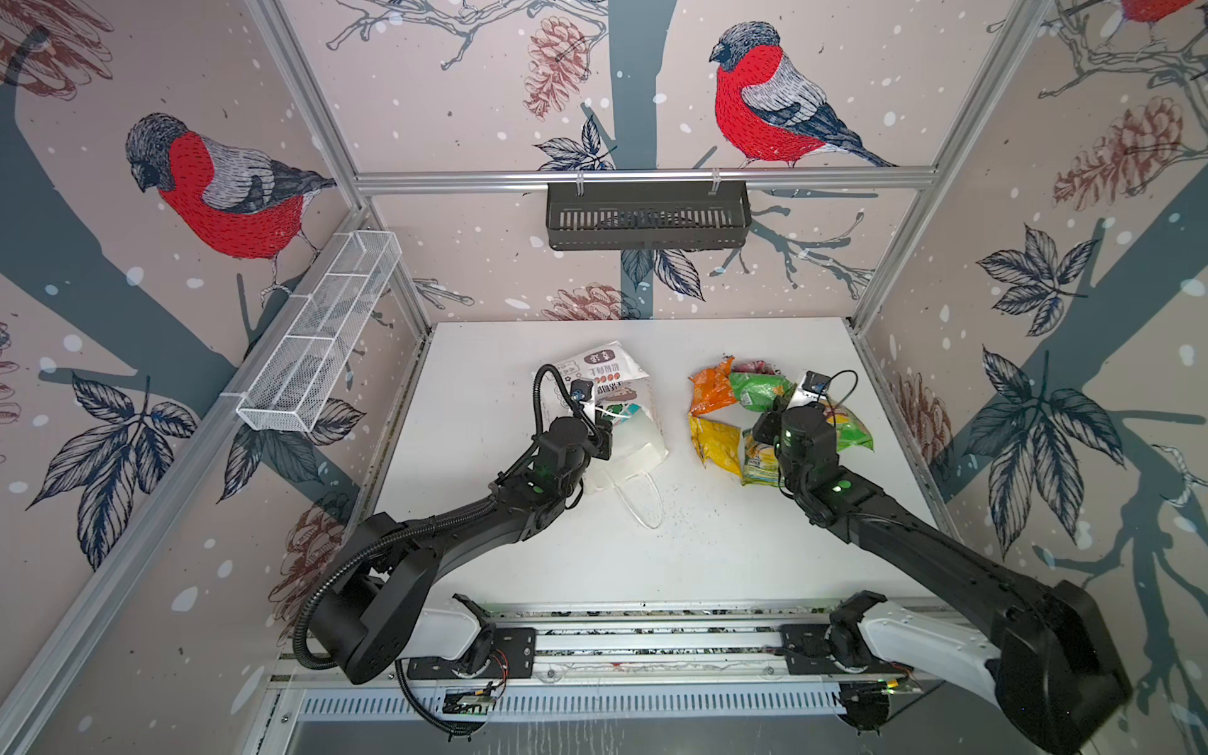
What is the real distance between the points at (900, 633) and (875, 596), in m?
0.09
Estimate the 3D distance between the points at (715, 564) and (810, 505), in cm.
30.8
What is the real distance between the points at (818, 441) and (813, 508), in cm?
9.2
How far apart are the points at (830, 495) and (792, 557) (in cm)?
30.7
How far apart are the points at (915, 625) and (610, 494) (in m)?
0.52
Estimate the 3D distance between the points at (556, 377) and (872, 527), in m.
0.45
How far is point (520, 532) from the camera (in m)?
0.60
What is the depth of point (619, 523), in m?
0.89
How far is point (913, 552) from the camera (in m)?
0.51
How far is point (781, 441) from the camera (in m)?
0.65
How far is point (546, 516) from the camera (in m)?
0.63
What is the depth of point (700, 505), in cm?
90.8
